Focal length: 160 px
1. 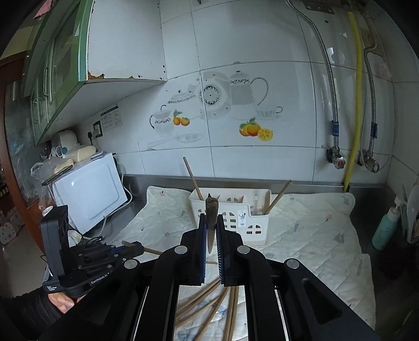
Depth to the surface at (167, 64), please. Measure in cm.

43.6

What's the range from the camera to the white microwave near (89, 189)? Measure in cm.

51.1

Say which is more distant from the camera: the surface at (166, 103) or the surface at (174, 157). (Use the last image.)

surface at (174, 157)

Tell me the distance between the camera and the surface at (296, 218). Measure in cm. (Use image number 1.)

44.6

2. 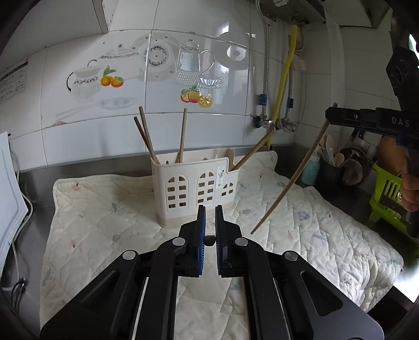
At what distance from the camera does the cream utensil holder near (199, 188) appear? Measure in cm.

32.1

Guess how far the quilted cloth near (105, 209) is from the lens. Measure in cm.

33.4

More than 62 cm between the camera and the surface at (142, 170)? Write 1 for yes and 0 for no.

0

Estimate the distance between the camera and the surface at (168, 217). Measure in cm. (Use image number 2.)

31.4

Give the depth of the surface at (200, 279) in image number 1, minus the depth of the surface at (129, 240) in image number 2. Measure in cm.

-19.7

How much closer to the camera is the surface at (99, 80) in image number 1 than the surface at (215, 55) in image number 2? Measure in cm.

15.5

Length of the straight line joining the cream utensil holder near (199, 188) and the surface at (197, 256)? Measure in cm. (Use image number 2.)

25.0

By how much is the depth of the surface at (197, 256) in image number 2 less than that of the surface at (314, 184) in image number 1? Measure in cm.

34.9

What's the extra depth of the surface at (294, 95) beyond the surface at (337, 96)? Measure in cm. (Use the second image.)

13.4

